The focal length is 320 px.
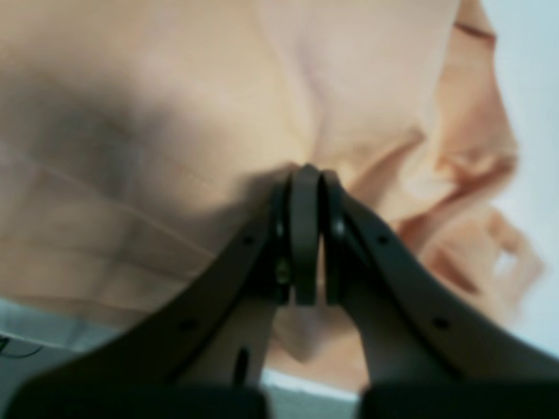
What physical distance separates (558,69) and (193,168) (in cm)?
17.9

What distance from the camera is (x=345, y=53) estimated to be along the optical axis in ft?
0.416

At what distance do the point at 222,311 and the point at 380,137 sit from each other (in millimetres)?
91

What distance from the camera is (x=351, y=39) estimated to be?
126 mm

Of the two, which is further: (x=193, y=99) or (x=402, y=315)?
(x=193, y=99)

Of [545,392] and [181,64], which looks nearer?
[545,392]

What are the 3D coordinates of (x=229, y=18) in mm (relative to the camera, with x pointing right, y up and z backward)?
(-17, 68, -116)

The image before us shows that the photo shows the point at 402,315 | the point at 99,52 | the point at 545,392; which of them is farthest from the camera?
the point at 99,52

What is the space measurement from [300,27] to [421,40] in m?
0.051

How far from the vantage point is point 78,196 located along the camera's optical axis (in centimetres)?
13.0

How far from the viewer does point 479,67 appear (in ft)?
0.426

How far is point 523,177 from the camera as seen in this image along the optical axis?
0.159m

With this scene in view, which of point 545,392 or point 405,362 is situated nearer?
point 545,392

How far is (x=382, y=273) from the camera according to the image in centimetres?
7.0

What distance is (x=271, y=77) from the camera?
0.404ft

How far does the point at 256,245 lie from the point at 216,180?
0.054m

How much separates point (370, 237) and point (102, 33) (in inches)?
4.29

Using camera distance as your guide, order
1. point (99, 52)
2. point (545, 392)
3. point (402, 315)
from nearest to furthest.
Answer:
point (545, 392) → point (402, 315) → point (99, 52)

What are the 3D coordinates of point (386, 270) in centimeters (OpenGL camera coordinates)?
(2.4, -1.4, -7.0)

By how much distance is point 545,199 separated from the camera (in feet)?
0.543

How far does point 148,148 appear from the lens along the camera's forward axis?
126 millimetres

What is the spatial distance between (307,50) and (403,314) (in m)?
0.107

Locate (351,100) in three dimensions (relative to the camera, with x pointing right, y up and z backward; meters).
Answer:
(0.030, 0.045, -0.129)
